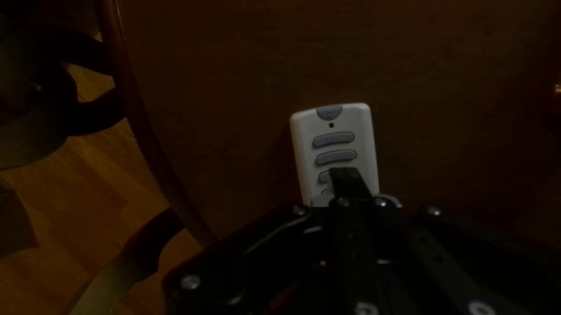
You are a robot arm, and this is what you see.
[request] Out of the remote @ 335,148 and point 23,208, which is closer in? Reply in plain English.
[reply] Of the remote @ 335,148 and point 23,208, the lower depth value goes to the remote @ 335,148.
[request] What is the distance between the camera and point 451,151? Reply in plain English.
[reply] Point 451,151 appears at a camera distance of 21.9 cm.
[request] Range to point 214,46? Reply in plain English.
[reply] From the viewpoint of this photo, point 214,46 is 20.9 cm away.
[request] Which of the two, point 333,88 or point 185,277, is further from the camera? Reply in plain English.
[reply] Of the two, point 333,88 and point 185,277, the farther is point 333,88.
